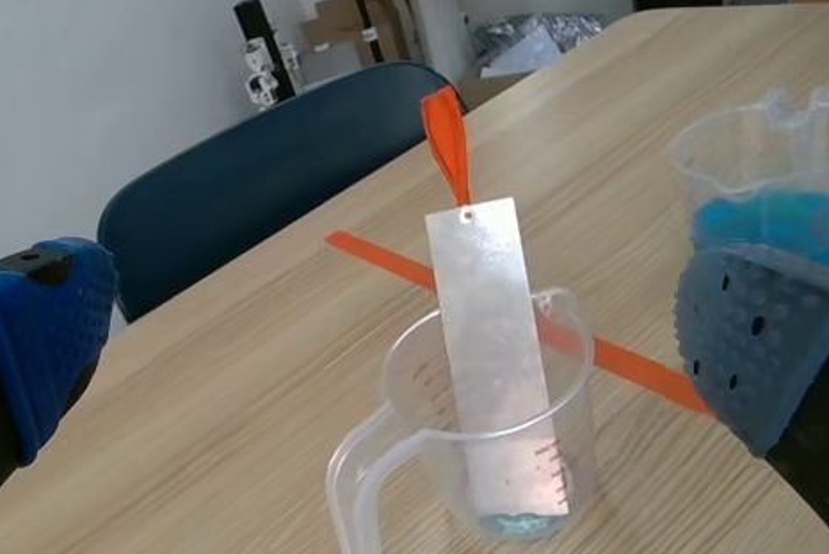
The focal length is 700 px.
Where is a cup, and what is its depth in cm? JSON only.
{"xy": [520, 481], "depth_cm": 28.4}
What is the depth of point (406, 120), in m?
0.791
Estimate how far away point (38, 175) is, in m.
1.352
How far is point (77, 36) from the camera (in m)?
1.479
